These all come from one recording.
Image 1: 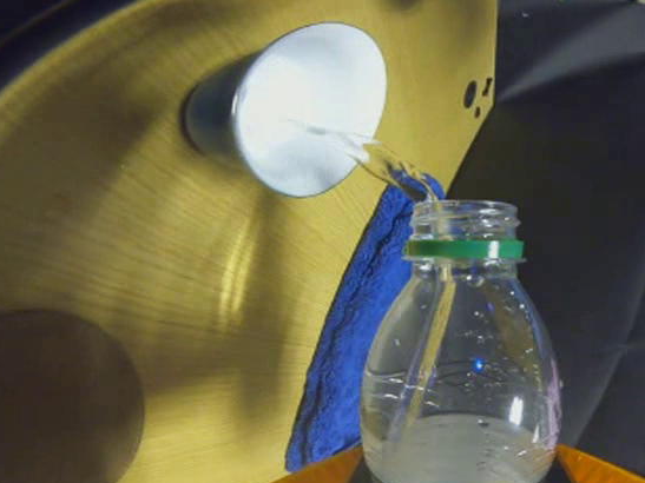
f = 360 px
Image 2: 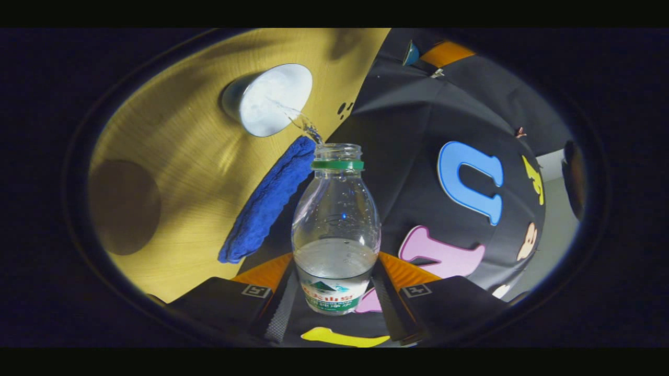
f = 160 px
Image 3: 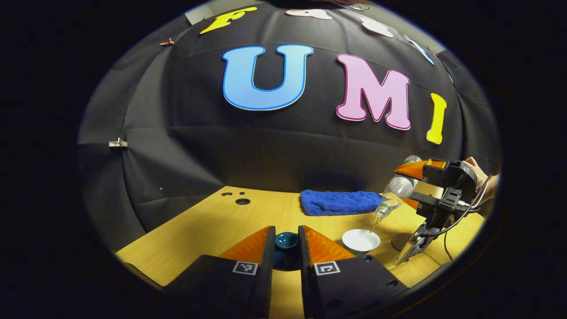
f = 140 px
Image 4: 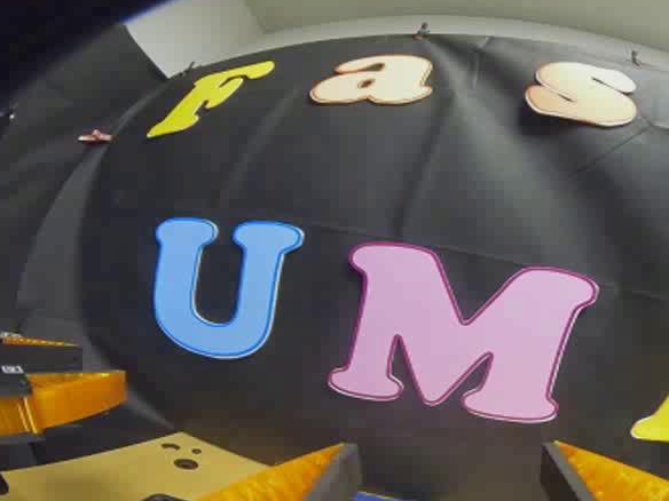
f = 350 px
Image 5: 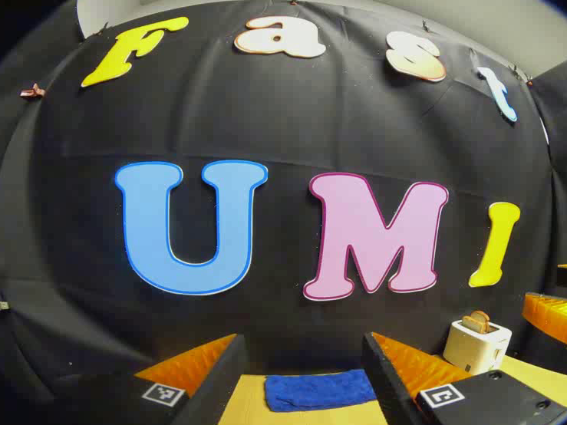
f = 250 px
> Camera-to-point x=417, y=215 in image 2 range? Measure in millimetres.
414
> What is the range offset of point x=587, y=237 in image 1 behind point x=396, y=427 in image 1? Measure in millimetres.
291
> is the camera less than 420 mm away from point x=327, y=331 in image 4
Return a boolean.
false
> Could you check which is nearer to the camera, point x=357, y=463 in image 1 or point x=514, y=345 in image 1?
point x=514, y=345 in image 1
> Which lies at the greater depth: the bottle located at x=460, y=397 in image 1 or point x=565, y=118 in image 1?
point x=565, y=118 in image 1
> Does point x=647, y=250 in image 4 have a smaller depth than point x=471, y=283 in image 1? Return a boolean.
false
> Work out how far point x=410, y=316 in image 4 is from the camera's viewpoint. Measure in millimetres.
499
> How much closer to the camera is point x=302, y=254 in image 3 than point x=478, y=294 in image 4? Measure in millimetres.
388
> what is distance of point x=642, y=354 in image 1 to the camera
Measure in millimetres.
266
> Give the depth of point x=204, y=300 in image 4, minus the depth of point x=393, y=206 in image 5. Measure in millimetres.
141
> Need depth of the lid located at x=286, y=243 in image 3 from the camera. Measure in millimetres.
114
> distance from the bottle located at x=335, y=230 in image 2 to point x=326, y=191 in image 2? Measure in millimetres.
29
